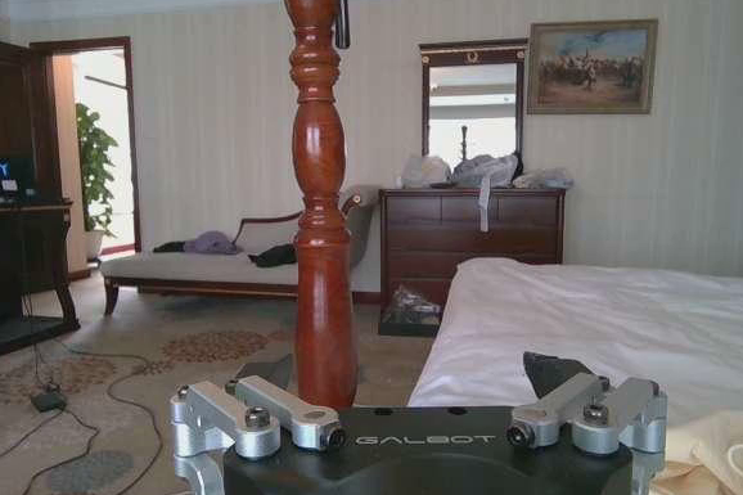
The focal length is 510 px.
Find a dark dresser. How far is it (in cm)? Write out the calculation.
Pixel: (429, 226)
Endpoints: (382, 248), (562, 245)
Size in the image = √((562 − 382)² + (248 − 245)²) = 180 px
Real size ≈ 114.0 cm
Distance from the camera = focal length × real size / size in the image = 510 × 114.0 / 180 = 323.0 cm
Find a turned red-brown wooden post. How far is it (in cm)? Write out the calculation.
Pixel: (324, 349)
Endpoints: (296, 170), (344, 168)
Size in the image = √((344 − 296)² + (170 − 168)²) = 48 px
Real size ≈ 6.9 cm
Distance from the camera = focal length × real size / size in the image = 510 × 6.9 / 48 = 73.3 cm
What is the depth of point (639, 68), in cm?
339.0
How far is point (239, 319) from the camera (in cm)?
343.6
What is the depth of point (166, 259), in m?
3.497
